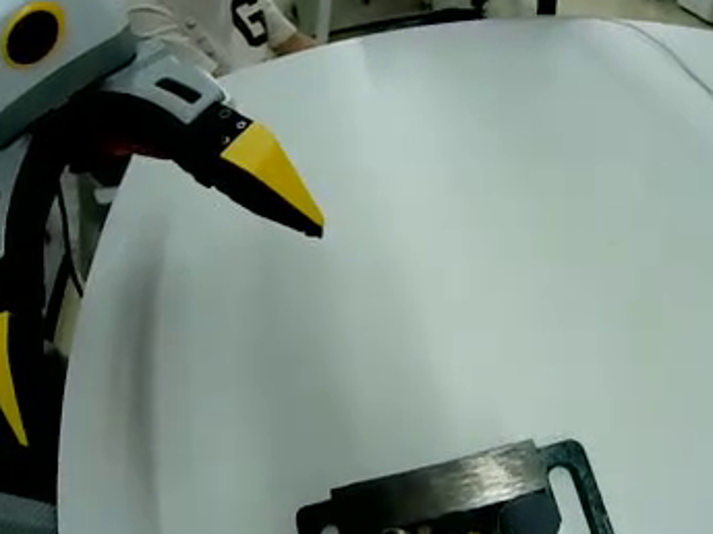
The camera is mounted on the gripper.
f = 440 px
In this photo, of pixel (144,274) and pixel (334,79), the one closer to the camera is pixel (144,274).
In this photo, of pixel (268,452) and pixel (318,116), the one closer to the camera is pixel (268,452).
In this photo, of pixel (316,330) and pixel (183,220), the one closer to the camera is pixel (316,330).
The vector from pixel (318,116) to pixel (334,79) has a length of 7.4cm.
